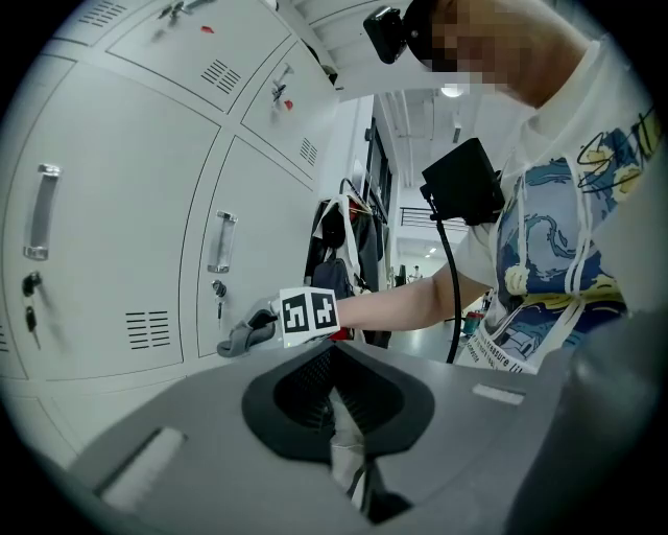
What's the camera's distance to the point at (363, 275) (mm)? 1159
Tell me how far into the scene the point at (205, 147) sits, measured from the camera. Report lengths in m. 0.175
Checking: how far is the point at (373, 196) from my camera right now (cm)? 308.6
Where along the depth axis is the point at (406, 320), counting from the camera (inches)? 11.4
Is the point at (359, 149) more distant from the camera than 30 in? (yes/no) yes
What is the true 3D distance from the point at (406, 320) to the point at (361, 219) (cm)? 103.2
